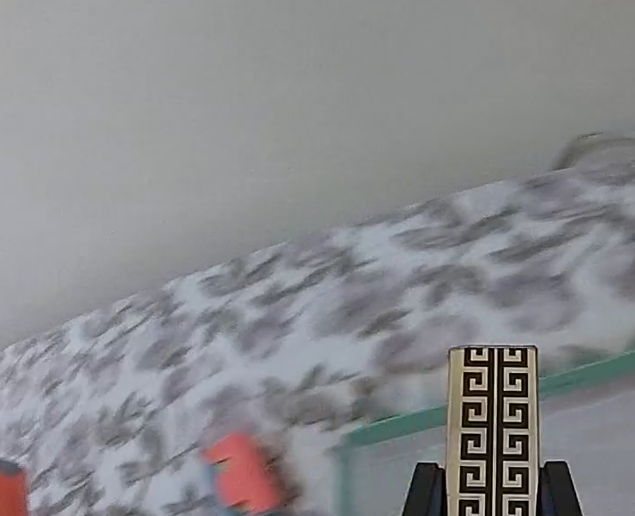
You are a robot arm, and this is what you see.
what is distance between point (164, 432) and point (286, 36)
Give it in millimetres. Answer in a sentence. Point (164, 432) and point (286, 36) are 326 mm apart.
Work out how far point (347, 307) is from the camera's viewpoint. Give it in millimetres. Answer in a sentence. The distance between the lens and point (347, 307) is 406 mm.
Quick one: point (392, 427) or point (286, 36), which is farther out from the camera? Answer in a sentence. Between point (286, 36) and point (392, 427), the one lying at greater depth is point (286, 36).
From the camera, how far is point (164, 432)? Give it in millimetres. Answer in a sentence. Looking through the camera, point (164, 432) is about 414 mm away.
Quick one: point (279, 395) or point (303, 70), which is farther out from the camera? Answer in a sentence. Of point (303, 70) and point (279, 395), the camera is farther from point (303, 70).
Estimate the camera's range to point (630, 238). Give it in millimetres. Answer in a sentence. The range from the camera to point (630, 238) is 320 mm.
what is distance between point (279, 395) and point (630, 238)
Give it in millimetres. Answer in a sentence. The vector from point (279, 395) to point (630, 238) has a length of 263 mm.
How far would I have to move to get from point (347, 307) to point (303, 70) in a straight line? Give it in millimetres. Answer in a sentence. A straight line from point (347, 307) to point (303, 70) would be 199 mm long.
